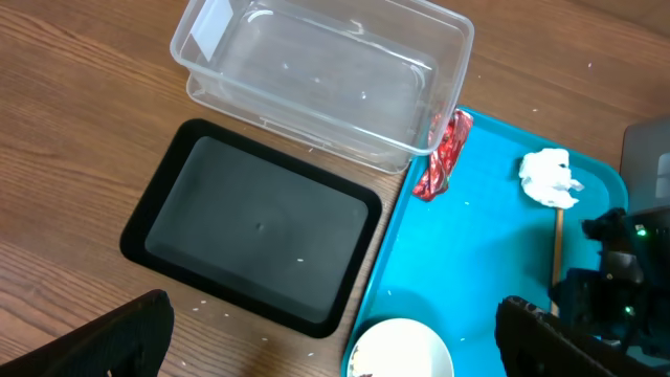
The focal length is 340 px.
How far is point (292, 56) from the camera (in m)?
0.481
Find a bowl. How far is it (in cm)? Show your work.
Location: (401, 350)
Edges: (353, 347), (446, 347)
Apparent span = 446 - 353 = 93 px
Real span ~ 11.0 cm
Depth = focal length * real span / apparent span = 340 * 11.0 / 93 = 40.2 cm
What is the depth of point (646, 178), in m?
0.454
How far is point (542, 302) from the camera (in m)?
0.445
